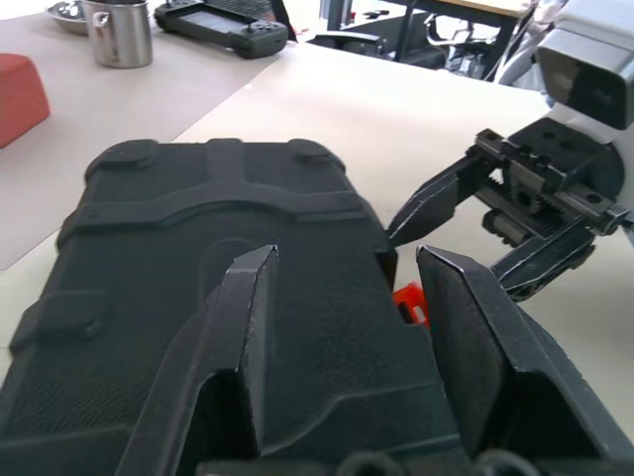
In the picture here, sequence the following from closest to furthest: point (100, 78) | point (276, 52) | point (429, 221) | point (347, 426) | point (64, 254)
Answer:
1. point (347, 426)
2. point (64, 254)
3. point (429, 221)
4. point (100, 78)
5. point (276, 52)

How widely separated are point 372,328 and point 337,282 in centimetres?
2.4

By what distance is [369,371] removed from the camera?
0.401 ft

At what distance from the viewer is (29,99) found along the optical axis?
1.037 ft

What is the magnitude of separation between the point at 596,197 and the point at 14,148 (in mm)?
372

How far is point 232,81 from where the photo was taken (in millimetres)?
451

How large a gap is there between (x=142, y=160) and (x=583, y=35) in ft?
0.651

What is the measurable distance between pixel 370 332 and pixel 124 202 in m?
0.119

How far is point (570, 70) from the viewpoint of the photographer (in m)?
0.156

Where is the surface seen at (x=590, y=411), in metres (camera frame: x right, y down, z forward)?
(0.040, 0.025, 0.057)

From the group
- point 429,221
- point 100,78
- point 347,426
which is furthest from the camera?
point 100,78

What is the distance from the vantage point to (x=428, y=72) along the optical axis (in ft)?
1.989

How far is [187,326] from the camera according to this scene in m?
0.071

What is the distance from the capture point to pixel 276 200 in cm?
18.0

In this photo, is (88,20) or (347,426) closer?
(347,426)

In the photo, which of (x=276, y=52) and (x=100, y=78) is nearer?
(x=100, y=78)

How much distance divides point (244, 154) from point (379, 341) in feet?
0.415

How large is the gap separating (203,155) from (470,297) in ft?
0.560

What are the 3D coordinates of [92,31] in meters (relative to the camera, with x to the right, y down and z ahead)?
(-0.248, -0.233, 0.430)

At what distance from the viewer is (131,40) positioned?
44.1 cm

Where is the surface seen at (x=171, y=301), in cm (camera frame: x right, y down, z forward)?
(-5.1, 2.1, 13.8)

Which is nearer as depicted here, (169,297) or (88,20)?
(169,297)

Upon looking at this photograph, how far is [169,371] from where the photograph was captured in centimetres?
6.2
